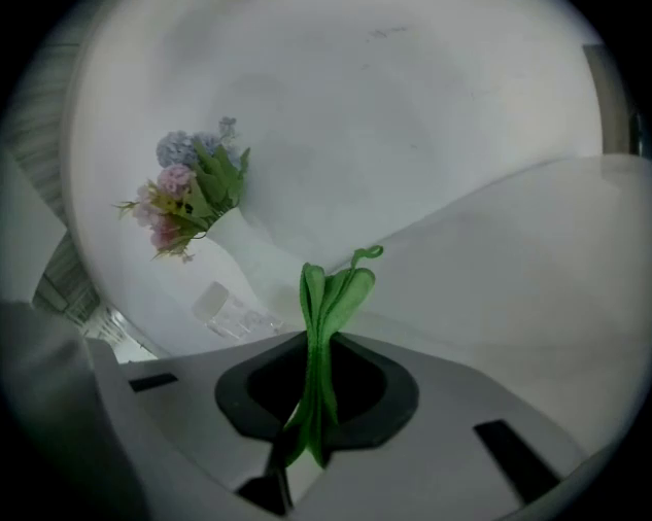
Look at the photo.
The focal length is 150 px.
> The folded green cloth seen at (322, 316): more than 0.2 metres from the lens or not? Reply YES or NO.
NO
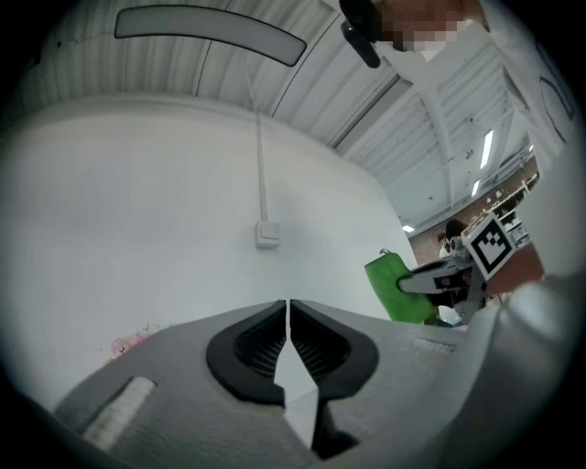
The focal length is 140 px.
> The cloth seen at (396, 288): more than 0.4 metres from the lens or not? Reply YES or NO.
NO
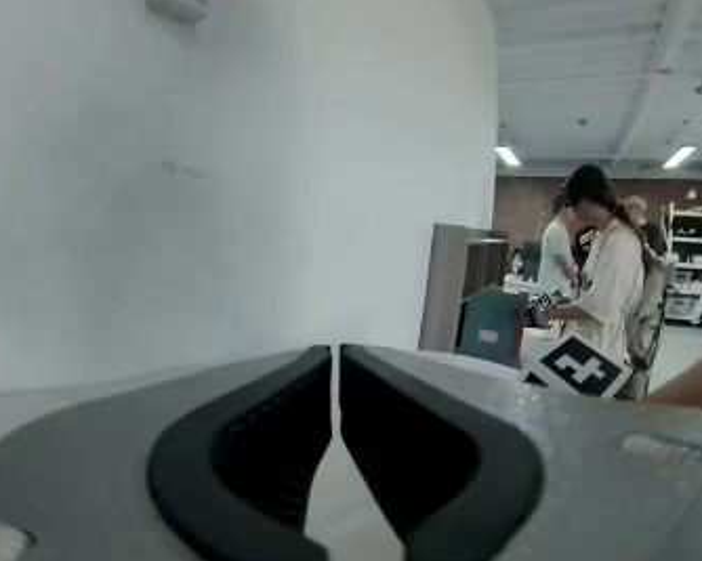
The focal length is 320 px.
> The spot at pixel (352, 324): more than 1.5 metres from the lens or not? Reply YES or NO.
NO
